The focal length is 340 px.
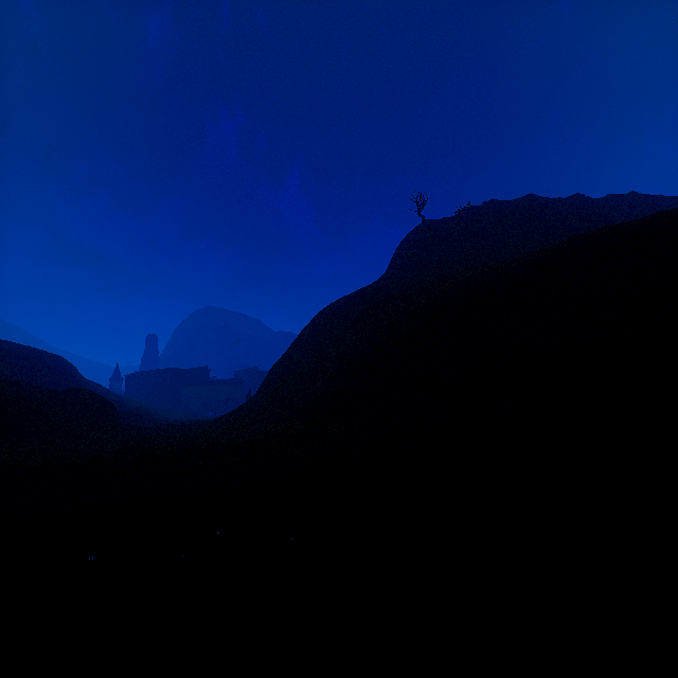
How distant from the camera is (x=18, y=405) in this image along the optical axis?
17.7 metres

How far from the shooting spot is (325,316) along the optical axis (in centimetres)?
3125

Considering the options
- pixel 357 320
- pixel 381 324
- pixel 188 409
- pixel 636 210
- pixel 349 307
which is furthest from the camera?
pixel 188 409

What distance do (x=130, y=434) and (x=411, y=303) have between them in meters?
19.4

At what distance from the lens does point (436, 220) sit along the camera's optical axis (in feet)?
124

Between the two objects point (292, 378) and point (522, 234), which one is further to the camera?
point (522, 234)

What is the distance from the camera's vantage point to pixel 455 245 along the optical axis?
107 ft

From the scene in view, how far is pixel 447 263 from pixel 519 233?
7697mm

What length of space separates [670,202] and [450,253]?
88.1ft

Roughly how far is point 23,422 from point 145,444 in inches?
248

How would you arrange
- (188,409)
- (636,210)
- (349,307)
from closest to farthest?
(349,307), (636,210), (188,409)

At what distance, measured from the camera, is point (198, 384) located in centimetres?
7775

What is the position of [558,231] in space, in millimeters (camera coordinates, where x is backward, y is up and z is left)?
(-29609, 9392, -19200)

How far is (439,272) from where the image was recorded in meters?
26.5

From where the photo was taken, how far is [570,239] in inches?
573

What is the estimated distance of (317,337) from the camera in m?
28.6

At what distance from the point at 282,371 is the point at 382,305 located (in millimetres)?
10202

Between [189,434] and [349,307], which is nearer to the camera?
[189,434]

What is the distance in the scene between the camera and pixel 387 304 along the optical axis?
2328 cm

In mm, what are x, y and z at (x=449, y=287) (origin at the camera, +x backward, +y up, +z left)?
(-18234, 2764, -5955)

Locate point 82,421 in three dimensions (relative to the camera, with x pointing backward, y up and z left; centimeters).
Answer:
(-2205, -534, 1671)

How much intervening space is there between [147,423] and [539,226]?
44763mm
